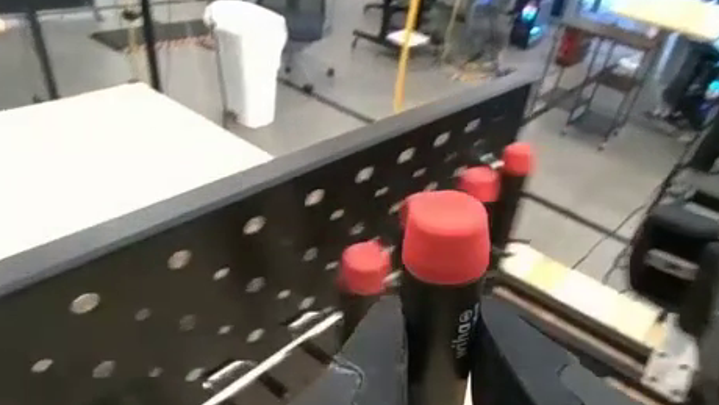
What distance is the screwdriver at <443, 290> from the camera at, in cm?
8.6 cm.
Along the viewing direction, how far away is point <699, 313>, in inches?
9.9 in.
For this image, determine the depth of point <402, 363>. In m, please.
0.074 m.
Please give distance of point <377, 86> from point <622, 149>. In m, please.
1.902 m.
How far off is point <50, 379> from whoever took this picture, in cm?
12.7 cm.
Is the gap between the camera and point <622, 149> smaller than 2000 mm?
No.
